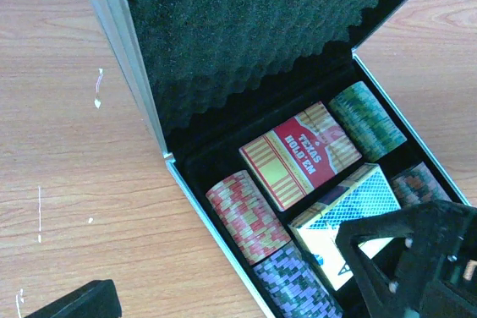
**Is the case at (224, 57) beyond where the jaws end up after a 2 in advance along their pointing direction? Yes or no?**
Yes.

**Should the end effector go left or right so it's aligned with the case at (224, 57)? Reply in plain English.**
Left for the case at (224, 57).

